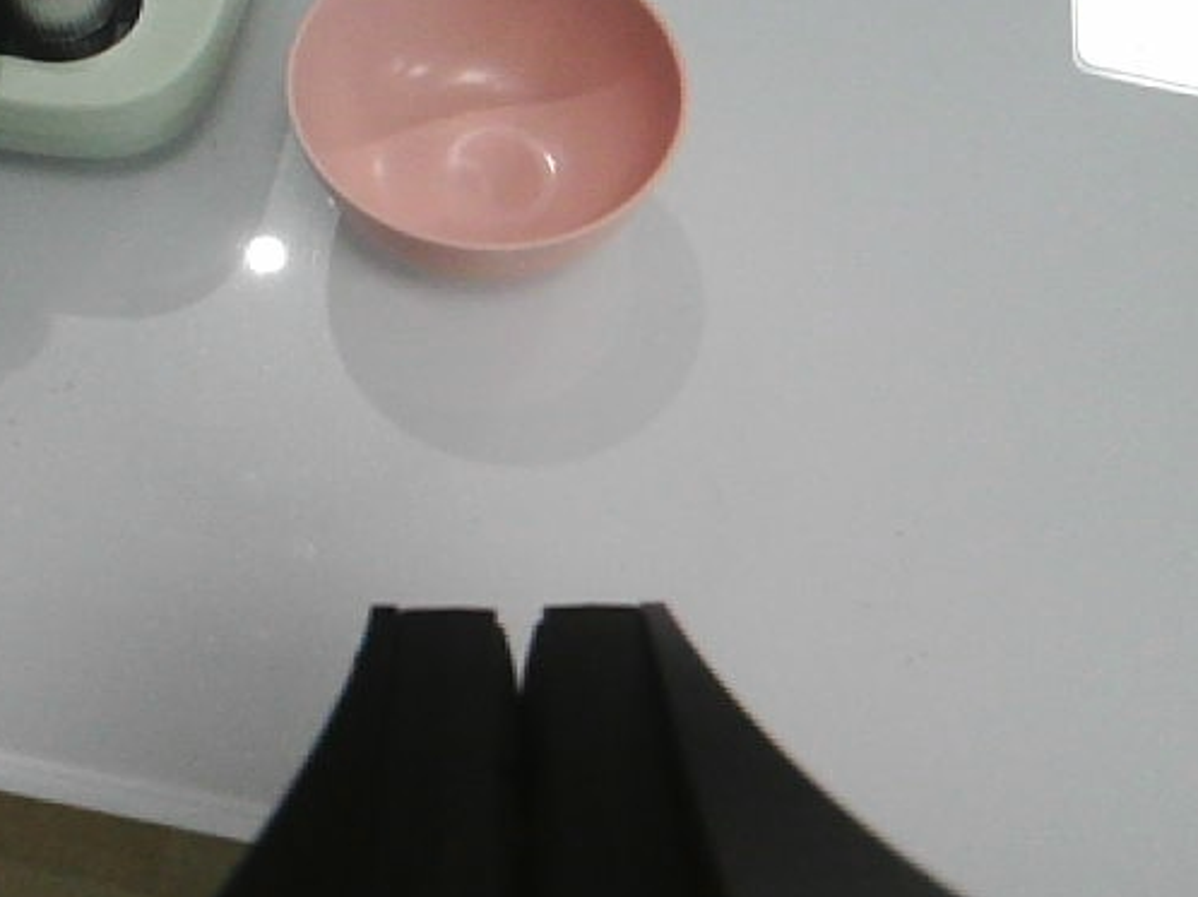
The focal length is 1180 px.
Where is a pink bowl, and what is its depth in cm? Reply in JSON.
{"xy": [487, 97], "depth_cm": 45.3}
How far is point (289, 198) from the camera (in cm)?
44.1
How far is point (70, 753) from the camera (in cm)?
34.7
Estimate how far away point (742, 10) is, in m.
0.497
